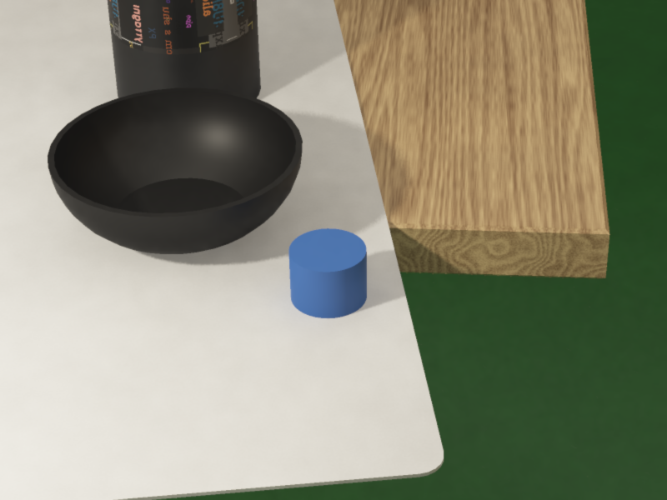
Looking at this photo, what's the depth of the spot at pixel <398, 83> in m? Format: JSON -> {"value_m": 0.859}
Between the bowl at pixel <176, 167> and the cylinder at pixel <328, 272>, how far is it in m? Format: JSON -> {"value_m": 0.136}
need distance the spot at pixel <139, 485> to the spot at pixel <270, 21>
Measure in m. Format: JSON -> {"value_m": 0.391}
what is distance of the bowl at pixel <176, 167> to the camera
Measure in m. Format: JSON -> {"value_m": 0.773}
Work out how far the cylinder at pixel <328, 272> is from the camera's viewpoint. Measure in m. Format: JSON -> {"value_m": 0.669}
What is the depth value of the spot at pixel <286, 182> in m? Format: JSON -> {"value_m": 0.706}
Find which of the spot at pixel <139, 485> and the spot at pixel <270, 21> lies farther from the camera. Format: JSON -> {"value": "spot at pixel <270, 21>"}
